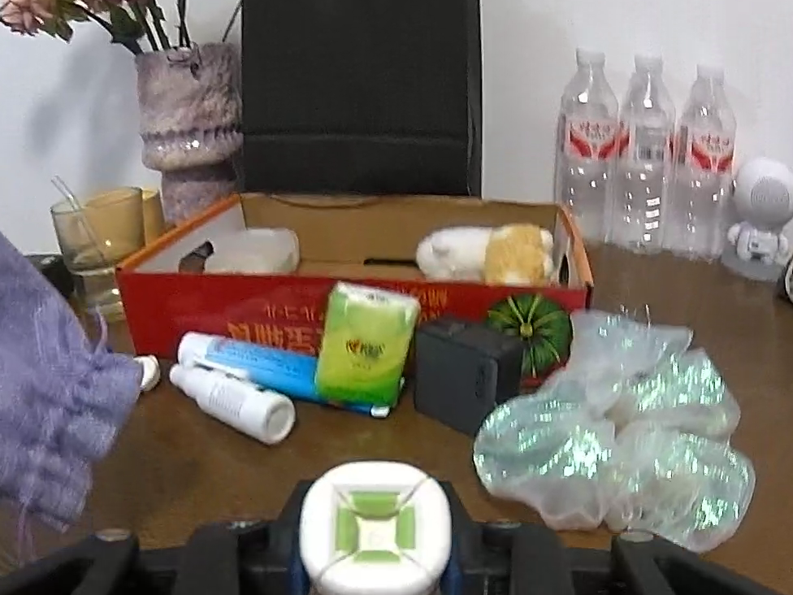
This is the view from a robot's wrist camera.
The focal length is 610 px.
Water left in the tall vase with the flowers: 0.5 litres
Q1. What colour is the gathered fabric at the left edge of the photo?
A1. The gathered fabric is purple.

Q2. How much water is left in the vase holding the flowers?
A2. There are 0.5 litres of water left in the vase.

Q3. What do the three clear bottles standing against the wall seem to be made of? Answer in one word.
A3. Plastic

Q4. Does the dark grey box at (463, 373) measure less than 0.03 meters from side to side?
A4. No.

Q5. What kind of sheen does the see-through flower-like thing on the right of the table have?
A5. It has a shimmering, iridescent sheen with greenish glints.

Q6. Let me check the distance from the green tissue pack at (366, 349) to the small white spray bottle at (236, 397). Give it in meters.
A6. Roughly 0.080 meters in a straight line.

